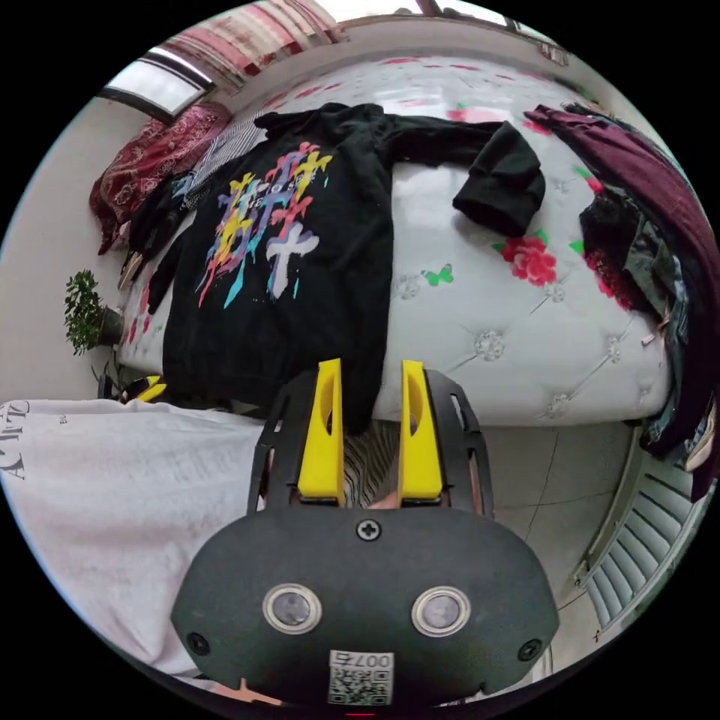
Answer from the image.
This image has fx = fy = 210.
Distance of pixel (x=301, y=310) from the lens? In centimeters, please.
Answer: About 28.0 cm
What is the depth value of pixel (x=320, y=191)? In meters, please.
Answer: About 0.292 m
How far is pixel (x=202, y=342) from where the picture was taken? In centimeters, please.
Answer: About 35.7 cm
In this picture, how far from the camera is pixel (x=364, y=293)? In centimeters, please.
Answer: About 25.3 cm
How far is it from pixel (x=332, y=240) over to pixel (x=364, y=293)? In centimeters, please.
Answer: About 10.6 cm
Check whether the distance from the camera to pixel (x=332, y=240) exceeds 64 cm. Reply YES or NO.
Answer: NO
